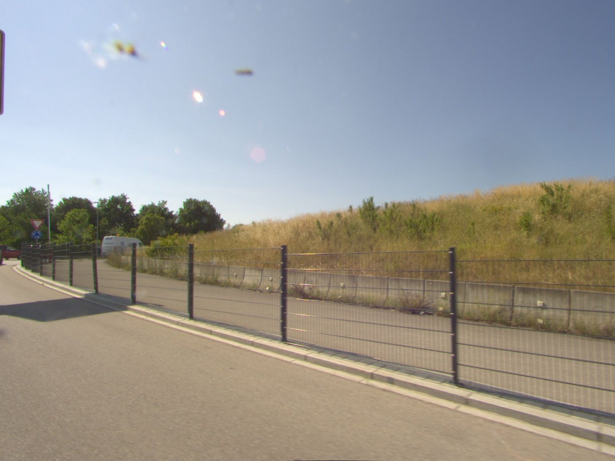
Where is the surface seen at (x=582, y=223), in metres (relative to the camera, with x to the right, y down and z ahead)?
(10.18, -0.24, 13.37)

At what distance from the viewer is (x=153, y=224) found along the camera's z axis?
7425 centimetres

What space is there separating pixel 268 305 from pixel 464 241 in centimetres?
897

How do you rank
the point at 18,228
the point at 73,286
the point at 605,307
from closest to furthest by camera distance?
the point at 605,307, the point at 73,286, the point at 18,228

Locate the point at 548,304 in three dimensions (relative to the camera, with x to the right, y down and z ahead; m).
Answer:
(4.75, 1.39, 7.15)

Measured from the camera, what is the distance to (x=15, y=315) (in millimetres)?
7941

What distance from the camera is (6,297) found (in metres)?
10.4

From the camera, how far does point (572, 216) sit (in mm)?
14235

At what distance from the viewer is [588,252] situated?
36.3 ft

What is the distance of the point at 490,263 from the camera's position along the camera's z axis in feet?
39.4

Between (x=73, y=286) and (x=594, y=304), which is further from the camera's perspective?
(x=73, y=286)

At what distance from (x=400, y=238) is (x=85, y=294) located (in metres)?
12.3

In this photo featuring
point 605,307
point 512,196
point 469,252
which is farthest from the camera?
point 512,196

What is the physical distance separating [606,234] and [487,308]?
7.11 metres

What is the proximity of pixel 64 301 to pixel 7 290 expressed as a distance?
12.0ft

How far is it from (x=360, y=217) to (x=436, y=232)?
5607mm

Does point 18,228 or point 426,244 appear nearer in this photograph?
point 426,244

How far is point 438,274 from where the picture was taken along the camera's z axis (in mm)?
12672

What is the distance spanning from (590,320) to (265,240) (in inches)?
639

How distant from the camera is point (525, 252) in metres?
12.2

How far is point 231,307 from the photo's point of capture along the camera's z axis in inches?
358

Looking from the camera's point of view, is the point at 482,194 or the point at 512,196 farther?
the point at 482,194

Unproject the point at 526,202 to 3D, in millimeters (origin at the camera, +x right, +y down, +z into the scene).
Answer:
(10391, -1278, 17303)
